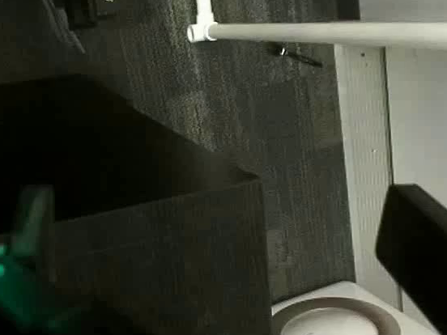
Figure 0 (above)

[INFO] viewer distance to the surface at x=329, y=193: 5.4 feet
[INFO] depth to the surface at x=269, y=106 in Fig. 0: 5.0 feet
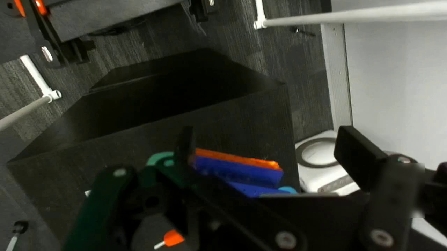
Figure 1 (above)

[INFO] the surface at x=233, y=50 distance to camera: 4.5 feet
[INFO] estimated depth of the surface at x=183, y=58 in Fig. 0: 4.6 feet
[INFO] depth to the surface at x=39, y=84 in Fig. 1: 3.9 feet
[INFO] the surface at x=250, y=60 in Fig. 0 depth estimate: 4.8 feet
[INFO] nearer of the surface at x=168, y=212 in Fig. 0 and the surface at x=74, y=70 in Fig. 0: The surface at x=168, y=212 in Fig. 0
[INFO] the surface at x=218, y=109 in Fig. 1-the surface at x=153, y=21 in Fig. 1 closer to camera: The surface at x=218, y=109 in Fig. 1
